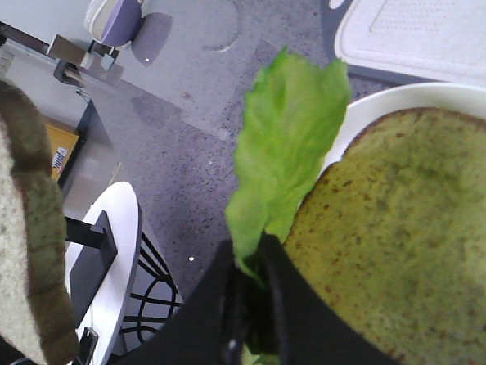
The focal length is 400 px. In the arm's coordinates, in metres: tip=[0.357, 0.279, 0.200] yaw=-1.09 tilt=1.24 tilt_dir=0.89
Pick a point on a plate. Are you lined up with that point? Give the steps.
Plate: at (479, 102)
Where the gripper would land, going straight down: (379, 314)
Error right in the image ≈ 0.059 m
Error up in the image ≈ 0.063 m
Image right, in the arm's axes = (cos(yaw), sin(yaw)) = (cos(-1.09), sin(-1.09)) = (0.462, -0.887)
Image up, in the arm's axes = (-sin(yaw), cos(yaw)) = (0.887, 0.462)
Move = error right * image right + error up * image up = 0.059 * (0.462, -0.887) + 0.063 * (0.887, 0.462) = (0.083, -0.023) m
New position = tip + move = (0.357, 0.279) + (0.083, -0.023) = (0.440, 0.256) m
Length of the move = sqrt(0.083^2 + (-0.023)^2) = 0.086 m
Lined up (within 0.02 m)? 0.086 >= 0.02, so no
